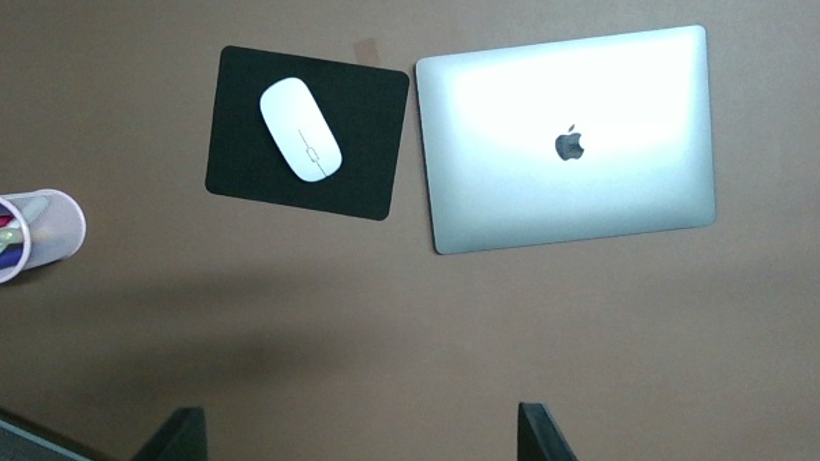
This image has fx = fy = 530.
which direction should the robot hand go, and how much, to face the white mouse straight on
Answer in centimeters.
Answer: left: 9.3 centimetres, up: 12.0 centimetres
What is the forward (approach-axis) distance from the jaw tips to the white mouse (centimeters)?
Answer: around 39.6 centimetres
